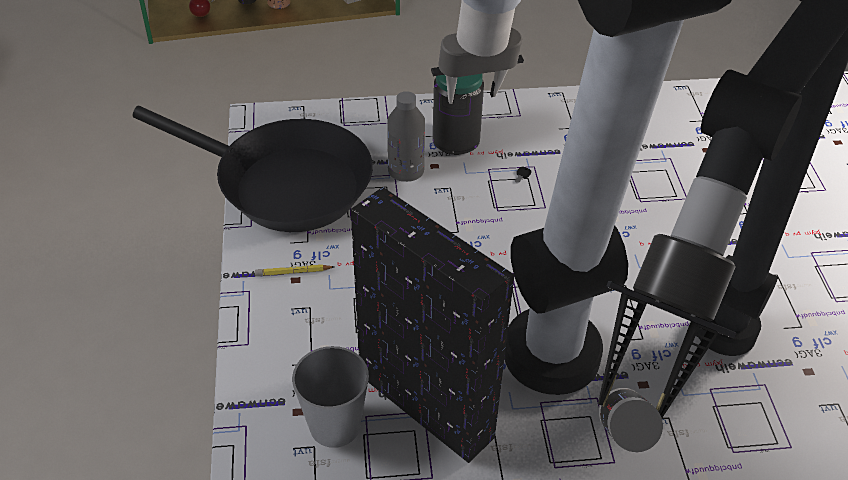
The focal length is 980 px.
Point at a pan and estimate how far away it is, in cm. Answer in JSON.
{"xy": [284, 170], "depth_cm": 158.0}
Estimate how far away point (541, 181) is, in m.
1.576
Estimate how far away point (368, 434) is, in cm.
124.4
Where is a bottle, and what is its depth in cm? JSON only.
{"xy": [631, 420], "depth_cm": 85.0}
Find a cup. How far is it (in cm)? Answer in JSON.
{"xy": [331, 387], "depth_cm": 124.8}
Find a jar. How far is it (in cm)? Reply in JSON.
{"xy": [458, 117], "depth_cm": 155.4}
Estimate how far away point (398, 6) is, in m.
3.329
